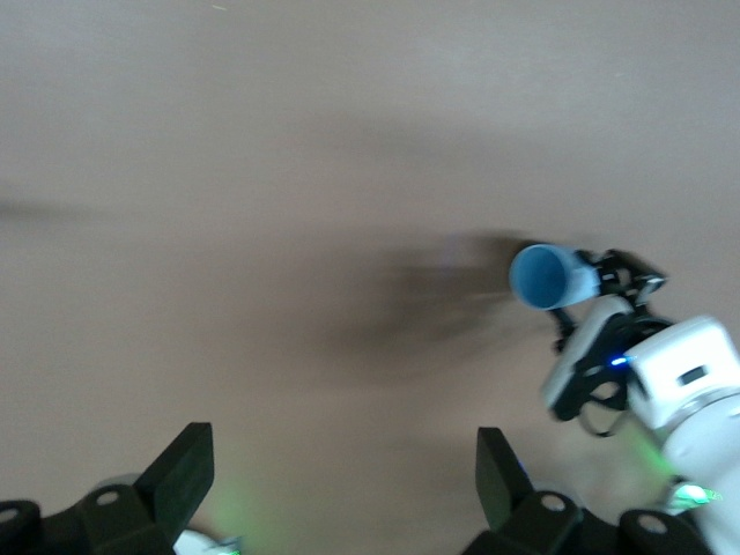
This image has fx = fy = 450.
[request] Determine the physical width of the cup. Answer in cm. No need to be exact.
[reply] ~7 cm
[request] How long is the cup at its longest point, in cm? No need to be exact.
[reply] ~10 cm
